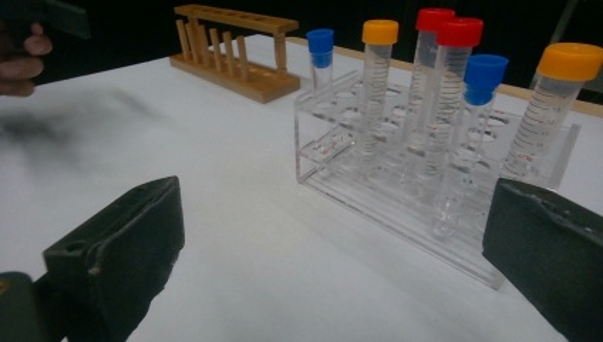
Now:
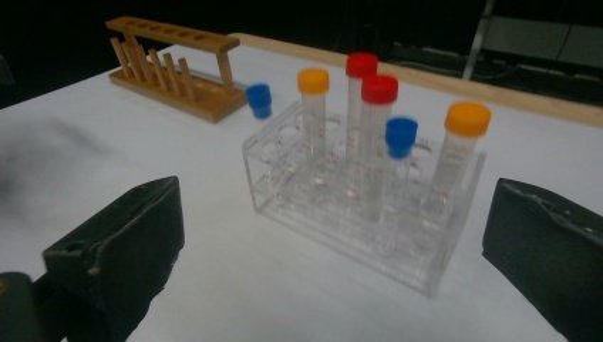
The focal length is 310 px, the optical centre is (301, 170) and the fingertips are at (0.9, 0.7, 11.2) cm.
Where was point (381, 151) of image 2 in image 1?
[454, 102]
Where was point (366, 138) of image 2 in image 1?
[435, 93]
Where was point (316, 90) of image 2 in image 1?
[383, 39]
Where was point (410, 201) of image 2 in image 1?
[485, 162]
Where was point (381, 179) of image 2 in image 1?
[449, 141]
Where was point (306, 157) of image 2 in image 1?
[362, 116]
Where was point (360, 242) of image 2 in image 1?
[414, 218]
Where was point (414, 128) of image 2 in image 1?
[502, 63]
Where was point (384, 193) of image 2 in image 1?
[453, 152]
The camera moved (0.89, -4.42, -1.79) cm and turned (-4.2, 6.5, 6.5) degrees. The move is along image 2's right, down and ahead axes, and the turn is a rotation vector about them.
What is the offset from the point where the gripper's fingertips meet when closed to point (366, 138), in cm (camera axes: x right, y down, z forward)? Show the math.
In image 1: (435, 93)
Lens distortion: small
Without the rotation = (435, 93) rotated by (4.2, -6.5, -6.5) degrees = (387, 59)
Shift in y = 59 - 138 = -79 px
Pixels from centre = 59 - 170 = -111 px
Depth = (focal length × move down - pixels from centre × move ahead) / shift = (310 × (-4.42) - (-111) × (-1.79)) / (-79) = (-1370.2 - 198.69) / (-79) = -1568.89 / (-79) = 19.9 cm
Right of the camera = (x - centre x) × depth / focal length = (366 - 301) × 19.9 / 310 = 4.2 cm
Down from the camera = (y - centre y) × depth / focal length = (138 - 170) × 19.9 / 310 = -2.1 cm
From the fingertips = (right, down, depth) - fingertips = (4.2, -2.1, 19.9) - (0.9, 0.7, 11.2) = (3.3, -2.8, 8.7) cm
Between the fingers? no
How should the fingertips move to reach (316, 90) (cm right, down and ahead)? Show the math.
In image 1: (383, 39)
Lens distortion: small
Without the rotation = (383, 39) rotated by (4.2, -6.5, -6.5) degrees = (332, 8)
Shift in y = 8 - 90 = -82 px
Pixels from centre = 8 - 170 = -162 px
Depth = (focal length × move down - pixels from centre × move ahead) / shift = (310 × (-4.42) - (-162) × (-1.79)) / (-82) = (-1370.2 - 289.98) / (-82) = -1660.18 / (-82) = 20.2 cm
Right of the camera = (x - centre x) × depth / focal length = (316 - 301) × 20.2 / 310 = 1.0 cm
Down from the camera = (y - centre y) × depth / focal length = (90 - 170) × 20.2 / 310 = -5.2 cm
From the fingertips = (right, down, depth) - fingertips = (1.0, -5.2, 20.2) - (0.9, 0.7, 11.2) = (0.1, -5.9, 9.0) cm
Between the fingers? no
